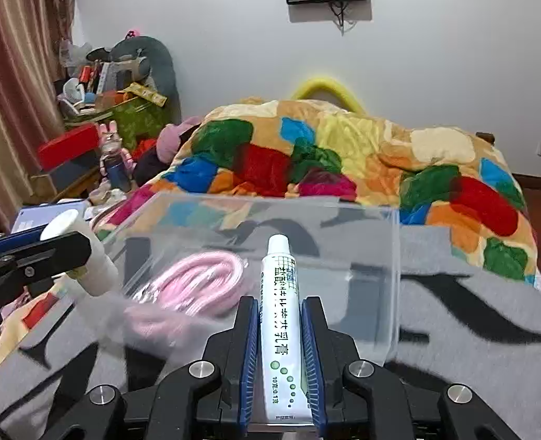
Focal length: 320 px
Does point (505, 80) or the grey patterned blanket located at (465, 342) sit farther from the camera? Point (505, 80)
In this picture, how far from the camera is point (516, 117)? 130.6 cm
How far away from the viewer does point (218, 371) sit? 7.4 cm
